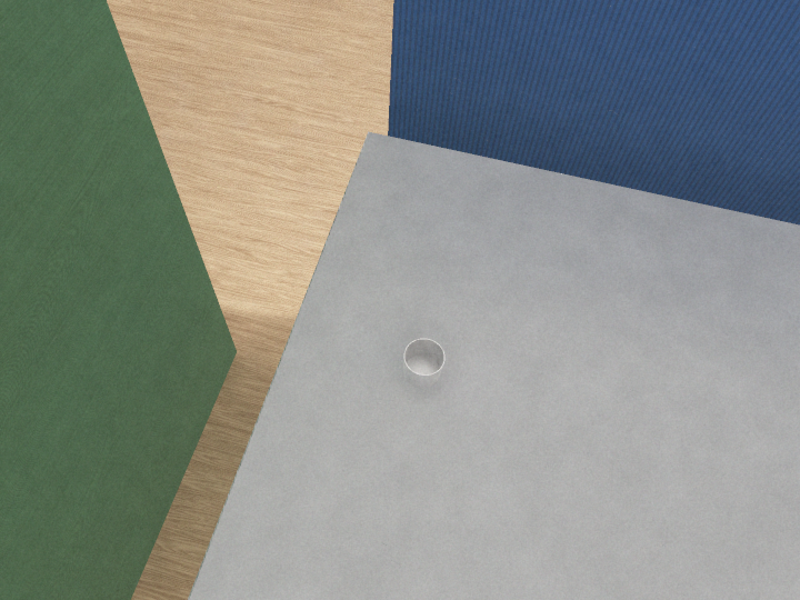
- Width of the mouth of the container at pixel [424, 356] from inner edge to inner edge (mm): 42
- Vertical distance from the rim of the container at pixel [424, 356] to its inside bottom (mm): 34
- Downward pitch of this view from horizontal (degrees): 59
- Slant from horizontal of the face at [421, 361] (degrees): 0
